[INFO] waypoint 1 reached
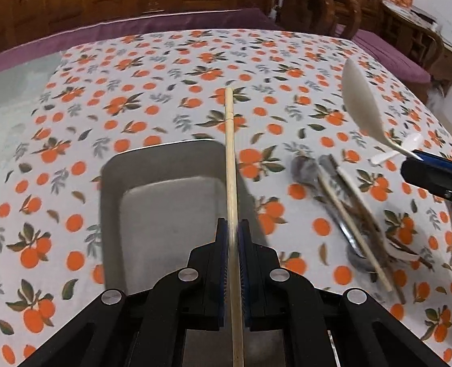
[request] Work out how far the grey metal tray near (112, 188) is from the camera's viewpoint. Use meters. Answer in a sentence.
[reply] Relative to the camera, the grey metal tray near (112, 188) sits at a depth of 0.214 metres.
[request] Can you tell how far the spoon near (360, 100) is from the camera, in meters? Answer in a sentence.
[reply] The range from the camera to the spoon near (360, 100) is 0.139 metres.
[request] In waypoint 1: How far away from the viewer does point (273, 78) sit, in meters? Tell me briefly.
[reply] In camera coordinates, point (273, 78) has a depth of 0.416 metres.
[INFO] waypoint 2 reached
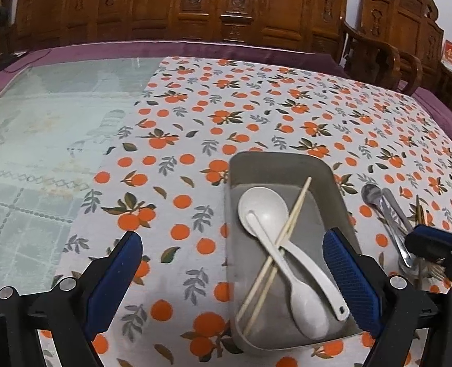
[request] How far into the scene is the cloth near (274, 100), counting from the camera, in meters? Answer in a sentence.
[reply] The z-distance from the camera to the cloth near (274, 100) is 0.487 metres.
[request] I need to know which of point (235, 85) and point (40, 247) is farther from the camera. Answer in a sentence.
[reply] In terms of distance to the camera, between point (235, 85) and point (40, 247) the larger belongs to point (235, 85).
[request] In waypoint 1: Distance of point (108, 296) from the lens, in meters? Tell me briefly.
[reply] Along the camera's viewing axis, point (108, 296) is 0.069 metres out.
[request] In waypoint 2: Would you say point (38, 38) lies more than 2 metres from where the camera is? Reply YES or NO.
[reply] NO.
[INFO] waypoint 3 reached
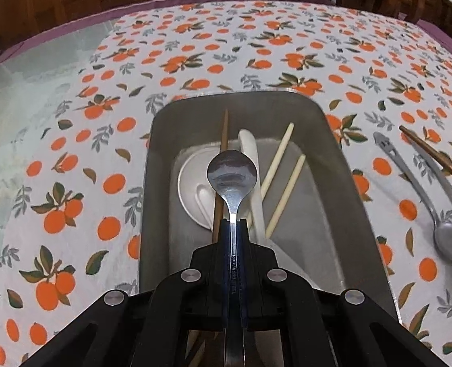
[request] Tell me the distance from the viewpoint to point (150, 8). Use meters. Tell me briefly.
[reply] The camera depth at point (150, 8) is 0.810 metres.
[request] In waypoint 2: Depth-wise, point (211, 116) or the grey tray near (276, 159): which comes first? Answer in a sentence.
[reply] Looking at point (211, 116) and the grey tray near (276, 159), the camera sits closer to the grey tray near (276, 159).
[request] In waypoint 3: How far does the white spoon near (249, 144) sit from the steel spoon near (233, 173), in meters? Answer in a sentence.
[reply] The distance from the steel spoon near (233, 173) to the white spoon near (249, 144) is 0.038 metres.
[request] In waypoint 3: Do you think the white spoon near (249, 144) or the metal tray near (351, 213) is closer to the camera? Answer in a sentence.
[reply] Between the white spoon near (249, 144) and the metal tray near (351, 213), the lens is nearest to the metal tray.
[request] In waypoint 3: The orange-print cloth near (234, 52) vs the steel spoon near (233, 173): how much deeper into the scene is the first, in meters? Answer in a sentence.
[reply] Measured from the camera, the orange-print cloth near (234, 52) sits behind the steel spoon near (233, 173) by 0.165 metres.
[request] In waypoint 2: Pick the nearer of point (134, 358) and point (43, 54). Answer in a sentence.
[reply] Between point (43, 54) and point (134, 358), the nearer to the camera turns out to be point (134, 358).
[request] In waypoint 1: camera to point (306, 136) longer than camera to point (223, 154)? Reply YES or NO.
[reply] YES.
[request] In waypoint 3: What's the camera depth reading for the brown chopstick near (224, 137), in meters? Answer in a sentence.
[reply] The camera depth at the brown chopstick near (224, 137) is 0.193 metres.
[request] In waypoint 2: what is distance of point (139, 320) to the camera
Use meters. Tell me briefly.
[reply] The camera sees point (139, 320) at a depth of 0.194 metres.
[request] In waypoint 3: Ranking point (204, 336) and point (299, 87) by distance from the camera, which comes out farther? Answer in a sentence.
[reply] Ranking point (204, 336) and point (299, 87) by depth, the farther comes out as point (299, 87).
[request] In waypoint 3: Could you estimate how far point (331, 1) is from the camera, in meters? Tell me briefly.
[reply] Point (331, 1) has a depth from the camera of 0.807 metres.
